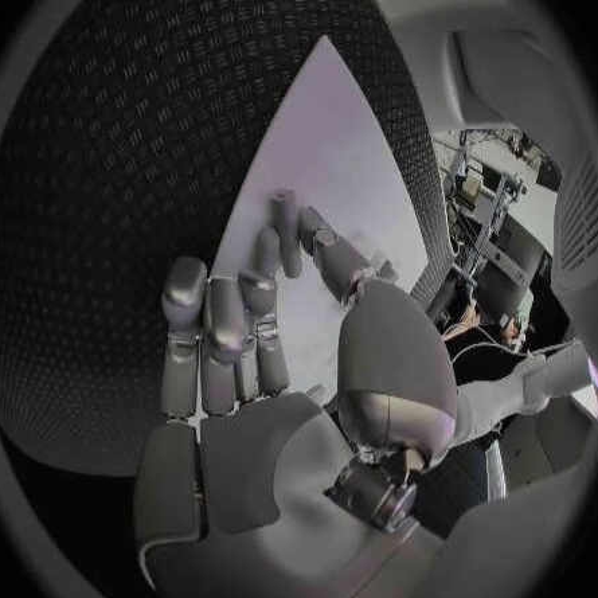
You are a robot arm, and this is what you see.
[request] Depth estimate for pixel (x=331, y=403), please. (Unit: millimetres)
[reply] 479
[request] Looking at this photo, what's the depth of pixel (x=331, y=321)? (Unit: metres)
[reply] 0.223
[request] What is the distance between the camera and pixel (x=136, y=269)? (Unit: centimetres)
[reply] 8.2
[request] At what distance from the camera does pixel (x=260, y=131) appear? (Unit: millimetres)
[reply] 82
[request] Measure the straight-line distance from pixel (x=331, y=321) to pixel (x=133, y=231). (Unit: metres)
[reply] 0.208
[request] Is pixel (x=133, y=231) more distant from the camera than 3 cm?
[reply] yep
